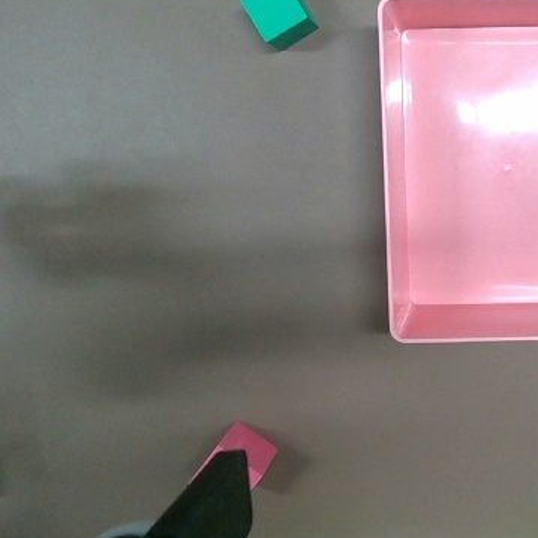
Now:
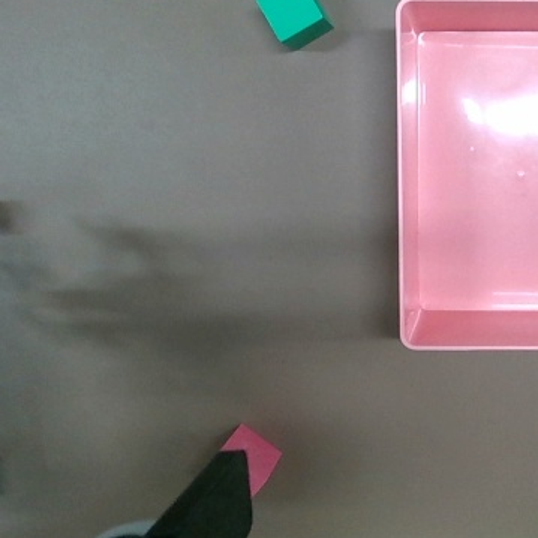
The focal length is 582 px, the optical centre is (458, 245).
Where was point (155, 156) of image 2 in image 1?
[145, 158]
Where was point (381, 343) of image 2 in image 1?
[371, 338]
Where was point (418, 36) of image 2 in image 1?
[402, 34]
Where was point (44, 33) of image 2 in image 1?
[32, 39]
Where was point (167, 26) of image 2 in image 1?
[154, 29]
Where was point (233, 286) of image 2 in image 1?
[225, 286]
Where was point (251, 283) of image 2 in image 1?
[242, 282]
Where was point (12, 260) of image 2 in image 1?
[6, 264]
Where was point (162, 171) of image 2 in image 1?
[153, 173]
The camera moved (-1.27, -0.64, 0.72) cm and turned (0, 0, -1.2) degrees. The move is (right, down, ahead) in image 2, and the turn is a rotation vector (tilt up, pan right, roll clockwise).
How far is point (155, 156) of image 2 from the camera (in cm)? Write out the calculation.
Match in image 1: (145, 158)
Lens distortion: small
Without the rotation = (145, 158) rotated by (0, 0, 1.2) degrees = (147, 151)
Disparity in x = 147 - 155 = -8 px, too small to triangulate
Depth by eye ≈ 62.3 cm
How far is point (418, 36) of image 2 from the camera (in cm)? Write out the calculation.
Match in image 1: (402, 34)
Lens distortion: small
Without the rotation = (402, 34) rotated by (0, 0, 1.2) degrees = (406, 33)
Disparity in x = 406 - 418 = -12 px
Pixels from centre = 406 - 458 = -52 px
Depth = (focal length * move right - pixels from centre * move ahead) / disparity = (582 * (-1.27) - (-52) * 0.72) / (-12) = (-739.14 - (-37.44)) / (-12) = -701.7 / (-12) = 58.5 cm
